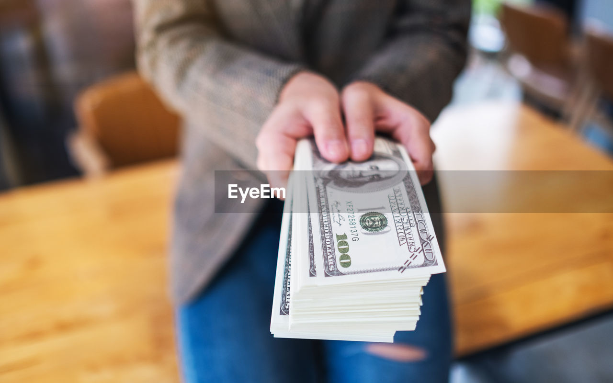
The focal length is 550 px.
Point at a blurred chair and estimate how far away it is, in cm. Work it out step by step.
Location: (122, 126)
Endpoints: (68, 140), (176, 115)
Size in the image = √((176 - 68)² + (140 - 115)²) = 111 px
True size ≈ 36.2 cm
Distance = focal length × true size / size in the image = 550 × 36.2 / 111 = 179.4 cm
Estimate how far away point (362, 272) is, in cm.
46.8
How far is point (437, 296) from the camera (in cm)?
85.7
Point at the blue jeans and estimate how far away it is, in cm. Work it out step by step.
Location: (271, 359)
Endpoints: (177, 313), (451, 355)
Size in the image = √((451 - 177)² + (355 - 313)²) = 277 px
True size ≈ 40.9 cm
Distance = focal length × true size / size in the image = 550 × 40.9 / 277 = 81.2 cm
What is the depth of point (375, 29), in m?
0.88
